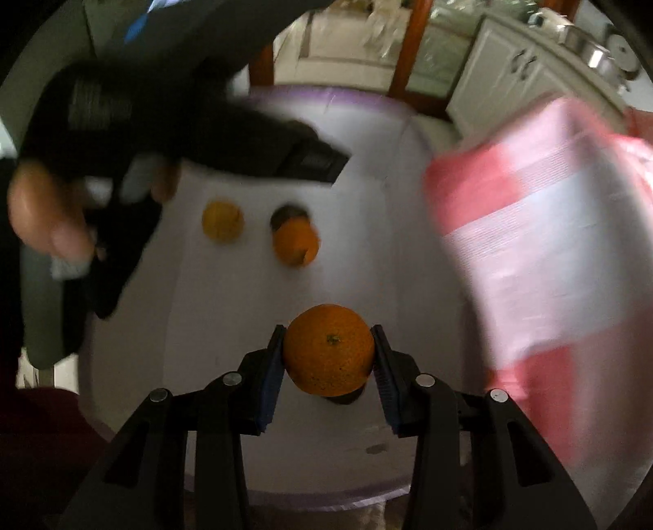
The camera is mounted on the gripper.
1. Is the surface at [348, 82] or the point at [408, 261] the nearer one?
The point at [408, 261].
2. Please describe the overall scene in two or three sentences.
A black two-jawed gripper holds an orange citrus fruit above a pale, rounded surface on which smaller fruits rest. A hand grasping a dark device appears at the left, and a red-and-white checked cloth is at the right. Pale cabinets and metal kitchenware are visible in the background.
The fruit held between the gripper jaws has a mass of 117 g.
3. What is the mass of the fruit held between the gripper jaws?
117 g
4. The orange fruit at [296, 244] — depth? Round it.
23 centimetres.
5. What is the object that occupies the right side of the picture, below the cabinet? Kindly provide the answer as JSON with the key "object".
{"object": "red-and-white checked cloth"}
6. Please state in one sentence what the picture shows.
The picture shows a black gripper holding an orange fruit over a pale surface with other small fruits, beside a checked cloth in a domestic setting.
